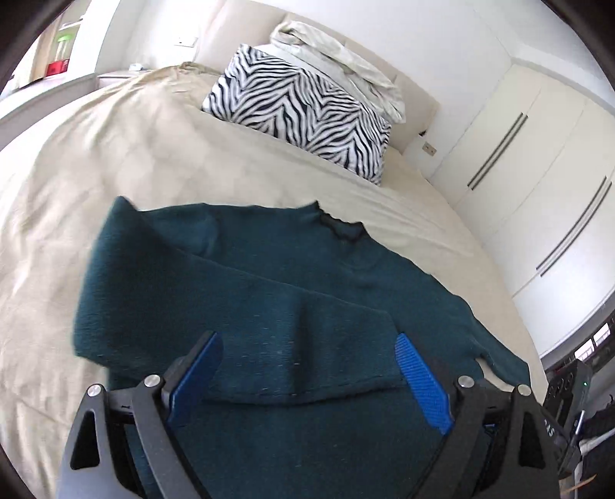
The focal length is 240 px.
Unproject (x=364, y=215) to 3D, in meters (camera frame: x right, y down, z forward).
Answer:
(0.118, -0.102, 0.469)

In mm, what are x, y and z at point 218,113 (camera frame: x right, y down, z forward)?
(-246, -421, 519)

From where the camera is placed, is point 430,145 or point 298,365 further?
point 430,145

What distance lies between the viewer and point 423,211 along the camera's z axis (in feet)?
2.430

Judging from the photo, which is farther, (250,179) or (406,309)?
(250,179)

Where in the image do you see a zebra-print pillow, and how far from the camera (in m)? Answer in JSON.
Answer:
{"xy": [300, 111], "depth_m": 0.559}

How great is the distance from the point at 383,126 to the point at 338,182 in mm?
382

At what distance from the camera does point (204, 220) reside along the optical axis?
0.229m

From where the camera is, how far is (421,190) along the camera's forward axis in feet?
3.245

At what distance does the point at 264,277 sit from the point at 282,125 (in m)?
0.523

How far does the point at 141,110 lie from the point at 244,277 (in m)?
0.509

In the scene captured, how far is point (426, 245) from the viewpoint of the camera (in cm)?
52.7

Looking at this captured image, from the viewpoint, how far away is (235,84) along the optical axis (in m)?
0.489

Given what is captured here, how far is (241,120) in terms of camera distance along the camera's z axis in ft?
1.775

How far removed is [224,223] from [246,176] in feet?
0.462

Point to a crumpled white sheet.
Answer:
(338, 57)

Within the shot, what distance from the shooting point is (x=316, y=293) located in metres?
0.240

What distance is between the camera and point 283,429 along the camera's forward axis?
144mm

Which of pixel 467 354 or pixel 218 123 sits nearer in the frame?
pixel 467 354
